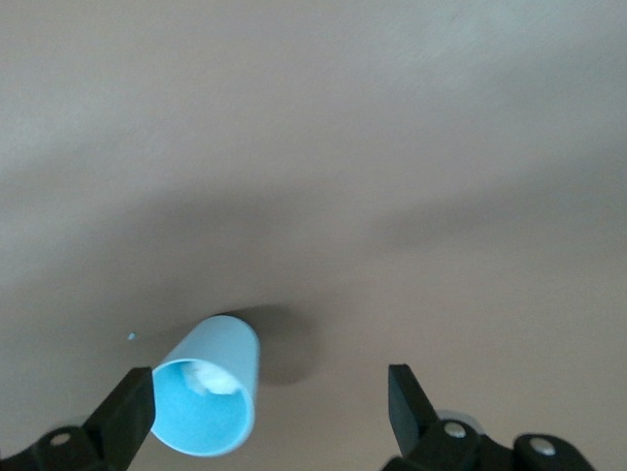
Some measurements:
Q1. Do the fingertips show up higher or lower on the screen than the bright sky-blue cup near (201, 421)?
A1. higher

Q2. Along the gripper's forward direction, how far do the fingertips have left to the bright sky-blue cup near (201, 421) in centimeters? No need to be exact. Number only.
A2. 11

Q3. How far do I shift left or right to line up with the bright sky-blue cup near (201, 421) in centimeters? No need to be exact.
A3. 6 left

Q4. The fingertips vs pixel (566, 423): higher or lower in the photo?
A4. higher

